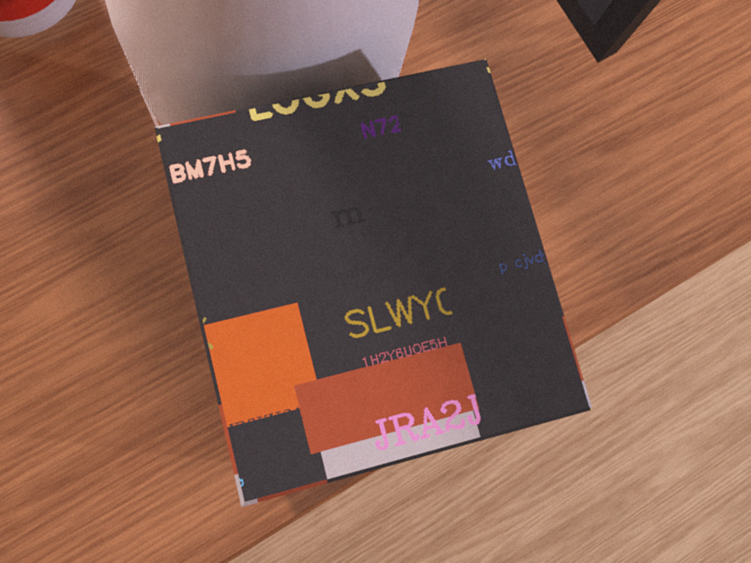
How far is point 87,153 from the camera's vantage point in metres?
0.373

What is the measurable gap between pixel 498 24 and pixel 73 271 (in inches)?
9.33

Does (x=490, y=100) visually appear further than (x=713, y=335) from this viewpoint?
No

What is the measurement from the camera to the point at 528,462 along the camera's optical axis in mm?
1223

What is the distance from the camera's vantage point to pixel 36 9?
365 mm

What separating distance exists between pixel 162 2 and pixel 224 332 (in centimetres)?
7.1

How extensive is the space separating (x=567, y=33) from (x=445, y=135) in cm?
27.0

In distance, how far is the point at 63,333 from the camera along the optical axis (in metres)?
0.357

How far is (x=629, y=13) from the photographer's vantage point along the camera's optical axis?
9.71 inches

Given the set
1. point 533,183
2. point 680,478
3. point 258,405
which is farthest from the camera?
point 680,478

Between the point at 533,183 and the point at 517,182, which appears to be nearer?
the point at 517,182

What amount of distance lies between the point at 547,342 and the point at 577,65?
27.9cm

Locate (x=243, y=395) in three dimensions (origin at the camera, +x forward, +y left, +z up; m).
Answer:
(0.156, 0.025, -0.022)

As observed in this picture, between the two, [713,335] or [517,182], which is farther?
[713,335]

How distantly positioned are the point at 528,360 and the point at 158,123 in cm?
12.8

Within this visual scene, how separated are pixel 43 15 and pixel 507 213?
29.3 cm

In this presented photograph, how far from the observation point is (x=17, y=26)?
0.372 meters

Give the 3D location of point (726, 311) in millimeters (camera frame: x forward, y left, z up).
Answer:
(1300, -563, -49)

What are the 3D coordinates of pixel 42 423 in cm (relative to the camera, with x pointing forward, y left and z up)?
(34.9, 14.3, -6.1)

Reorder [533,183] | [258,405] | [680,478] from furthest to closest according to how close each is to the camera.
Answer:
1. [680,478]
2. [533,183]
3. [258,405]

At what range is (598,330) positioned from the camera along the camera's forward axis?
382 mm

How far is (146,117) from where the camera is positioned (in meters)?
0.379

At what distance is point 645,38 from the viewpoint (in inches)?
16.28
